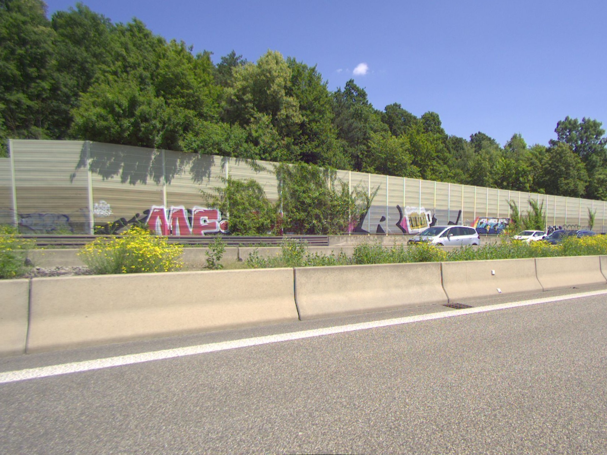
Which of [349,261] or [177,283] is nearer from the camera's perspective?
[177,283]

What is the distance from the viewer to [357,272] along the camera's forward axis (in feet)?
22.6

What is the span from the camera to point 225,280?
5.75 metres

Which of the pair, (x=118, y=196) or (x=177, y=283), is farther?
(x=118, y=196)

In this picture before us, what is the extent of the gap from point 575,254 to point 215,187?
21.0m

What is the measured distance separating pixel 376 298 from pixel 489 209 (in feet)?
125

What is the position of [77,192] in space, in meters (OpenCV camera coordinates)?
(-13.17, -1.93, 22.72)

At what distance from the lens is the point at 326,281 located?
657 cm

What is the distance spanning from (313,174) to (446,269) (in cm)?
2158

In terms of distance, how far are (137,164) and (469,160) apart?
47018 millimetres

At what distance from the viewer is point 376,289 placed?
23.0ft

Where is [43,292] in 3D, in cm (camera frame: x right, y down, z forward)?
(-314, 76, 472)

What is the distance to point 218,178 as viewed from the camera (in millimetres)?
25908

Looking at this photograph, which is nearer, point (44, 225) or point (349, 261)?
point (349, 261)

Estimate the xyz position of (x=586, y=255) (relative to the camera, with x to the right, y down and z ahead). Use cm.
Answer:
(863, 83, 1088)

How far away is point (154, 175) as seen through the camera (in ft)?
79.4

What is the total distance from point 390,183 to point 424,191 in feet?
14.2

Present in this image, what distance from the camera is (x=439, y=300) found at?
7571 millimetres

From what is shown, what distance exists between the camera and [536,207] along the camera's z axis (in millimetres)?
43914

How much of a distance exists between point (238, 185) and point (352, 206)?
968 cm

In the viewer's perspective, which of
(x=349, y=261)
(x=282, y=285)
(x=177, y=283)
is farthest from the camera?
(x=349, y=261)

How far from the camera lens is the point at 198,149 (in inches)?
978

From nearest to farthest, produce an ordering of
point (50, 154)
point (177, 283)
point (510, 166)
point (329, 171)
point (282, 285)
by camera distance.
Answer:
point (177, 283), point (282, 285), point (50, 154), point (329, 171), point (510, 166)
